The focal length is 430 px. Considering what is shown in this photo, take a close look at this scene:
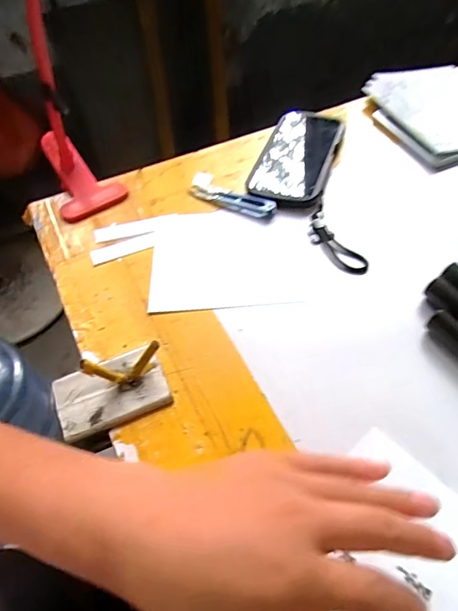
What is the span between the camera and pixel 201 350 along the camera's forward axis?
362 mm

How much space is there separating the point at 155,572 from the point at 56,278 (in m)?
0.31

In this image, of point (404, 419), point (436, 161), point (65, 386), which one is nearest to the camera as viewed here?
point (404, 419)

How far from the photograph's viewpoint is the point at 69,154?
0.49 metres

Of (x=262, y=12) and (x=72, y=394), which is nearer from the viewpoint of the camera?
(x=72, y=394)

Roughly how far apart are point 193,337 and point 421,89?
0.45m

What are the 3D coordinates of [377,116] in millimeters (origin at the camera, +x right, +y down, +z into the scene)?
(188, -237, 540)

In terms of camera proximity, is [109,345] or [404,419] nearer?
[404,419]

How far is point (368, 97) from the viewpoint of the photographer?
59.5cm

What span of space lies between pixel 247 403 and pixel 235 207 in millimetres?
224

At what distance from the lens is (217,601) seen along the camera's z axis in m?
0.18

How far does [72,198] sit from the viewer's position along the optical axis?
486 millimetres

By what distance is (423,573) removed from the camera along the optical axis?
0.25 meters

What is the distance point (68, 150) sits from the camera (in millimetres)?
482

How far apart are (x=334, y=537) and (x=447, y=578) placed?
0.12 meters

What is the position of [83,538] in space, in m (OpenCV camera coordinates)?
(-0.063, 0.101, 0.191)

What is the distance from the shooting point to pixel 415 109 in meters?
0.53

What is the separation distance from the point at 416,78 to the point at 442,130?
11.9 centimetres

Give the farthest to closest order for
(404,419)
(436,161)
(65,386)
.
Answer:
(436,161) → (65,386) → (404,419)

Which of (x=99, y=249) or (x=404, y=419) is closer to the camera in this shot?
(x=404, y=419)

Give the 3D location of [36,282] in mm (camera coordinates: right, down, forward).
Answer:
(-544, -65, 1296)

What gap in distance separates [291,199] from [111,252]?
0.627ft

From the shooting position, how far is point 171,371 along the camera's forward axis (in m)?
0.35
